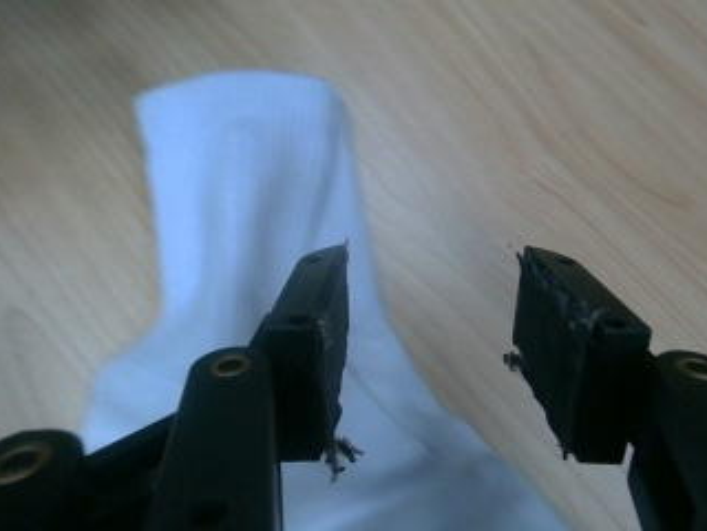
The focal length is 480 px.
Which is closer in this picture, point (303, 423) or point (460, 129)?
point (303, 423)

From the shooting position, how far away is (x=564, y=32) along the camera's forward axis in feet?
0.699

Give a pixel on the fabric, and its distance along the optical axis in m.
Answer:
[250, 222], 0.173 m

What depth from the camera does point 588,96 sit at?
202mm

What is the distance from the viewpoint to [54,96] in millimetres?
189

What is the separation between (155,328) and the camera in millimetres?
162

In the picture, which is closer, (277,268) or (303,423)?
(303,423)

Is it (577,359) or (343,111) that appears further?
(343,111)

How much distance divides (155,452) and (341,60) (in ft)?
0.577

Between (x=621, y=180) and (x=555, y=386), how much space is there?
0.144 m

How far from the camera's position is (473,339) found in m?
0.165

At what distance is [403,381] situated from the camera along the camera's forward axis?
6.24 inches

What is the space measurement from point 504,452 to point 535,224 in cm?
8.4

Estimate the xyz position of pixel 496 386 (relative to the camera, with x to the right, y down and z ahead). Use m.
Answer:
(0.049, 0.041, 0.160)

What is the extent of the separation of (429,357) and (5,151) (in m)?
0.169

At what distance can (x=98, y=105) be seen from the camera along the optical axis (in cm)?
18.9

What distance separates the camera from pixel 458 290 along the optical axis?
17.1 cm

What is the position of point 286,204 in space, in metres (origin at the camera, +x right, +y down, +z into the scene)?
(-0.024, -0.022, 0.176)
